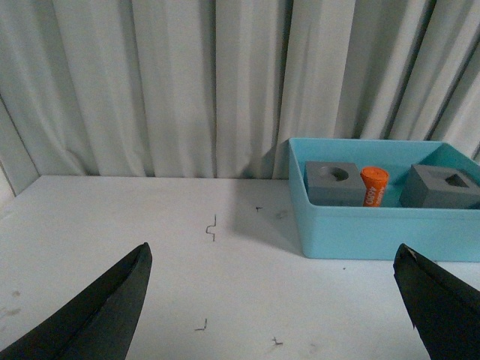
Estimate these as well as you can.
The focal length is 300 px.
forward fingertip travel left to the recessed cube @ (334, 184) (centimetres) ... 34.4
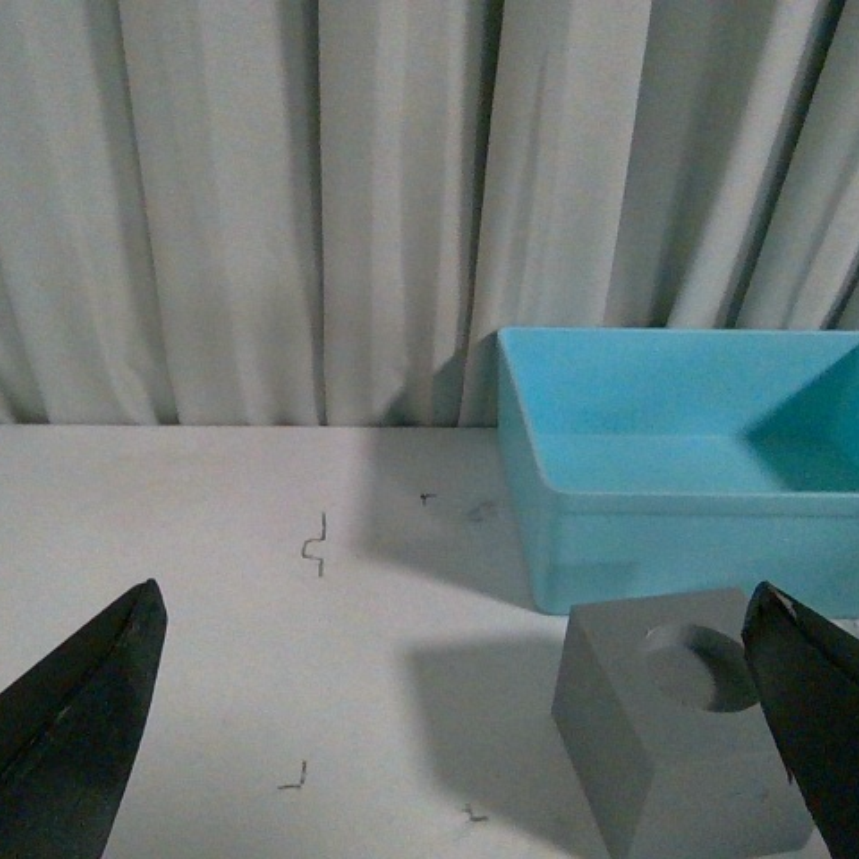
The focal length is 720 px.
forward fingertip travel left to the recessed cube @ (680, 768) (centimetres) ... 9.7
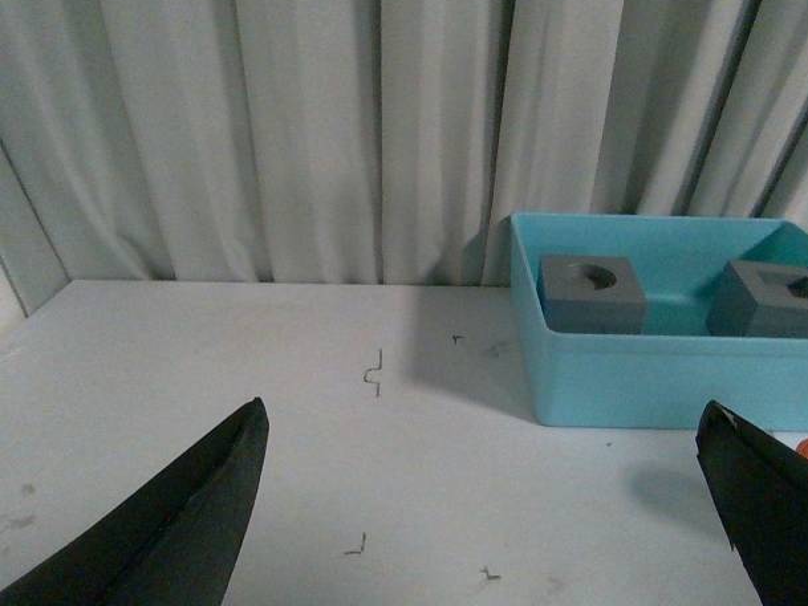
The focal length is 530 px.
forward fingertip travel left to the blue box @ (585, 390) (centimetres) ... 25.7
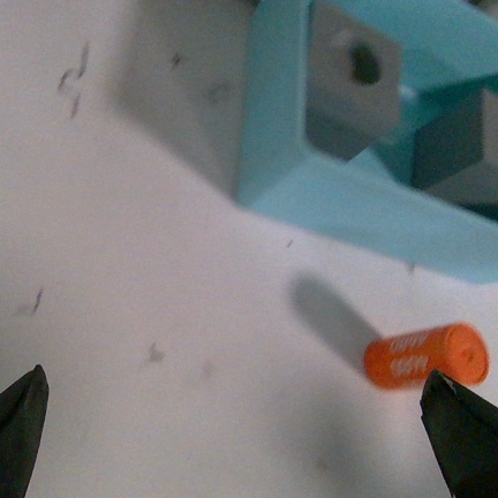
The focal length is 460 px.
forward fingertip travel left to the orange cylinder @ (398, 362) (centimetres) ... 20.3
